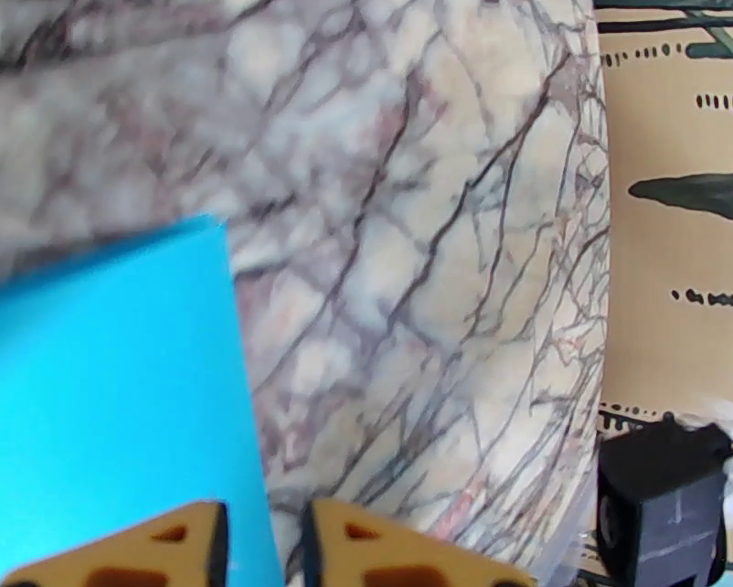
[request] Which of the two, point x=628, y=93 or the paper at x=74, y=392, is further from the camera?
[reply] Point x=628, y=93.
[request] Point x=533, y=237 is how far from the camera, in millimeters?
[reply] 345mm.
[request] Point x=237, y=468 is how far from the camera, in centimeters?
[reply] 17.6cm.
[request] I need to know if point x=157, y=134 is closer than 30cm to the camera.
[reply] Yes.
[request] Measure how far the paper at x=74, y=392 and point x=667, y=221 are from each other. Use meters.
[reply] 0.552m.
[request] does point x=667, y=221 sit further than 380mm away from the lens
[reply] Yes.
